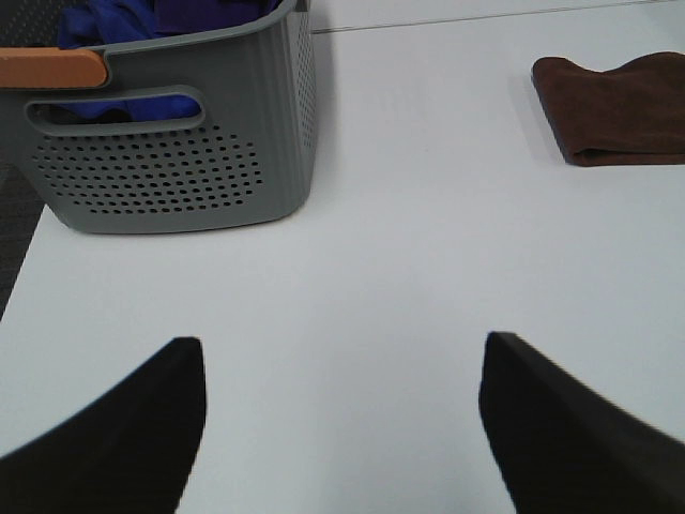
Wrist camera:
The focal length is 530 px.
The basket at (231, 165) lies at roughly 417 millimetres from the camera.
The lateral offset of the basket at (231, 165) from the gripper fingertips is 81 millimetres left.
